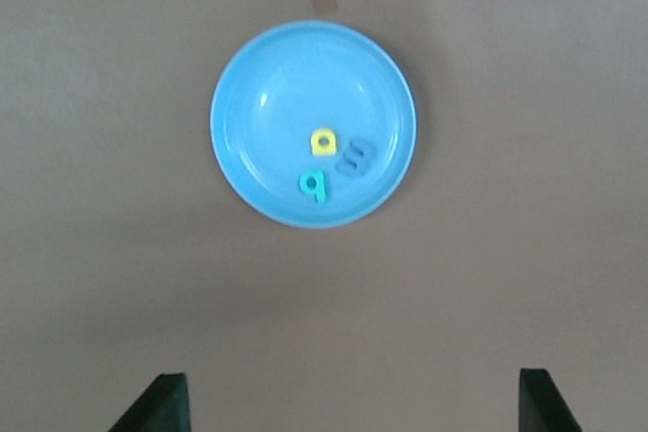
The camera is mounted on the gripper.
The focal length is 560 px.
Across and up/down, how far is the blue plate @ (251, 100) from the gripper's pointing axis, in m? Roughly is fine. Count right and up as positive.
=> (-0.13, 0.10)
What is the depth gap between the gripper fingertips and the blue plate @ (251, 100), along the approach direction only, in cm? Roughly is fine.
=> 39
